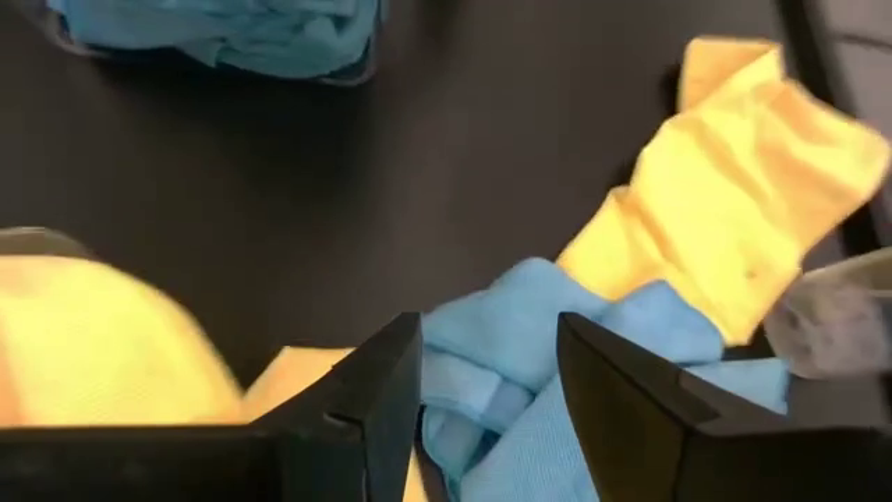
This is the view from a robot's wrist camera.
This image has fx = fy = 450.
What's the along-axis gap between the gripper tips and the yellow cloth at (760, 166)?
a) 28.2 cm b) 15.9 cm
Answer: a) 28.2 cm
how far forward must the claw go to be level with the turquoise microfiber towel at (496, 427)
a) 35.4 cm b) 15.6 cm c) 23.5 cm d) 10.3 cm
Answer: d) 10.3 cm
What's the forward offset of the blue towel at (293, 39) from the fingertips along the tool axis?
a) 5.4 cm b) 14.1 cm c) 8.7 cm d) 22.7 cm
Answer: d) 22.7 cm
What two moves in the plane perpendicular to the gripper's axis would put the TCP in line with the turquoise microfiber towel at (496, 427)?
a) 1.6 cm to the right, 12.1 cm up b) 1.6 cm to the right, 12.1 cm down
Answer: b) 1.6 cm to the right, 12.1 cm down
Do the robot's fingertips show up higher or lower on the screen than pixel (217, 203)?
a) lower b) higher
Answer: a) lower
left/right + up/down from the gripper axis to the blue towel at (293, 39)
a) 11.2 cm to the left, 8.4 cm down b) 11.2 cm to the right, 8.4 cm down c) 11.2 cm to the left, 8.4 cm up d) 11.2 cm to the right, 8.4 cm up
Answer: c) 11.2 cm to the left, 8.4 cm up
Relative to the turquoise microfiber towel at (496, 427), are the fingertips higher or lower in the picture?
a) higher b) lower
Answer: a) higher
